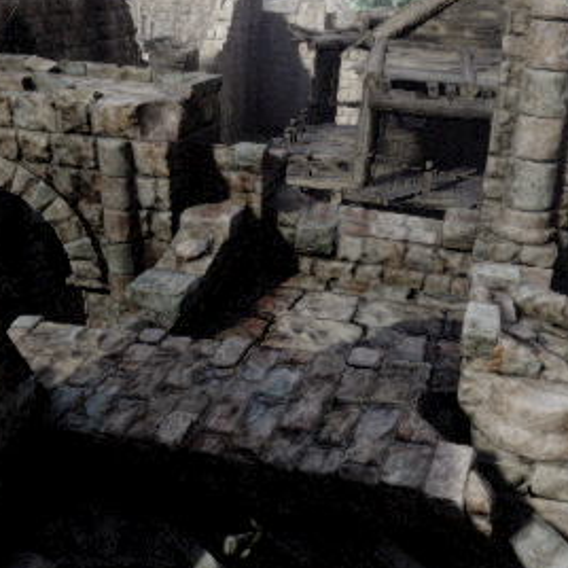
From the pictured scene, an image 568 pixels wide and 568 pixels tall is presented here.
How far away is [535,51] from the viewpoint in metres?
8.58

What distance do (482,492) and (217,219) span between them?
6506 mm

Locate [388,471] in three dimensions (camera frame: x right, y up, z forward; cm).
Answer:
(79, -137, 491)

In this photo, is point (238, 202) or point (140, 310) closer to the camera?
point (140, 310)

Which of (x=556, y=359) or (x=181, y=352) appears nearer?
(x=556, y=359)

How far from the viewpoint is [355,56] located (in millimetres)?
34480

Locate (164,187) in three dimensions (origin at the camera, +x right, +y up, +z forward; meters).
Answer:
(-1.68, 1.41, 10.21)

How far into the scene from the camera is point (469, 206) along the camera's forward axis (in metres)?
15.2

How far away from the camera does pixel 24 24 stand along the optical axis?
1594cm

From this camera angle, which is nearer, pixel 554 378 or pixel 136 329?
pixel 554 378

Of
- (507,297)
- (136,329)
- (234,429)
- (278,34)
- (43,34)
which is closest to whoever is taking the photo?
(234,429)

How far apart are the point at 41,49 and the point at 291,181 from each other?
6.57 metres

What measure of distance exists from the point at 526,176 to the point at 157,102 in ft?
17.8

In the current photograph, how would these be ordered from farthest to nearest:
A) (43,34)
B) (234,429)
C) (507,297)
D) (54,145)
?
(43,34), (54,145), (507,297), (234,429)

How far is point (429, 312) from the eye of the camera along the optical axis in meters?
10.1

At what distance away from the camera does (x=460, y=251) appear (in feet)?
34.1

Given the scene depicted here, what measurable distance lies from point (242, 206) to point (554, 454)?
6.84 metres

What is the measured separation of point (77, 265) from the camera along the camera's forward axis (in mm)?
11083

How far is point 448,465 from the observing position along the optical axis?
15.7 ft

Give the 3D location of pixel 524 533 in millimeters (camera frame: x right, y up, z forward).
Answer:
(1863, -1919, 5036)

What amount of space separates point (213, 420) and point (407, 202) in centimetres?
1112

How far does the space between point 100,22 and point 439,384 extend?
50.2 feet

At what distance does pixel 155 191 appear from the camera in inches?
404
